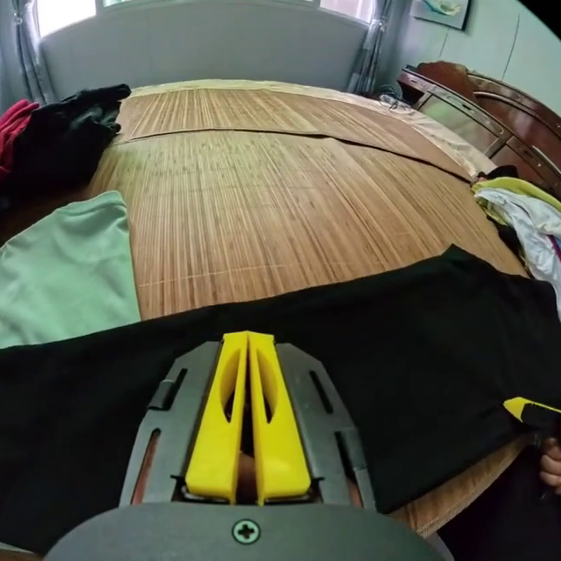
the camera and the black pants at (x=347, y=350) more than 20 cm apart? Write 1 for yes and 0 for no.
1

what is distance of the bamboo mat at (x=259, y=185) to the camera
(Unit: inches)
17.3 in

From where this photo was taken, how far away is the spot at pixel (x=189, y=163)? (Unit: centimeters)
46.7 cm

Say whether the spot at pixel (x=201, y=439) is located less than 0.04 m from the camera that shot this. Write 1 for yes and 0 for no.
0

